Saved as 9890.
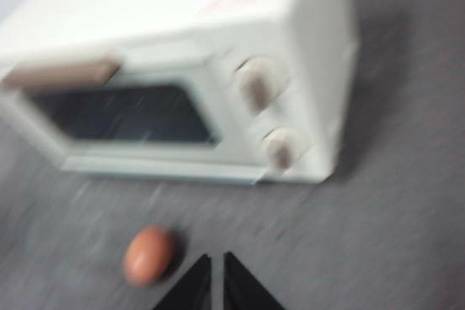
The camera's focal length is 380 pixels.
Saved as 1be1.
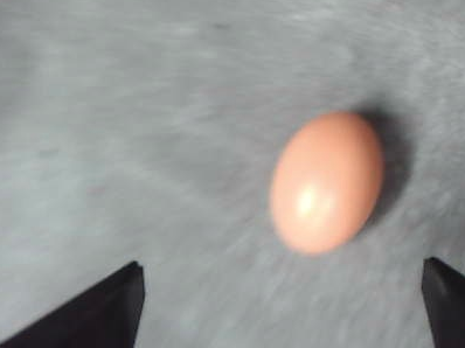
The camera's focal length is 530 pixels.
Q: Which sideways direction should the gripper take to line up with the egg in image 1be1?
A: right
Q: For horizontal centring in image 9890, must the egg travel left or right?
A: right
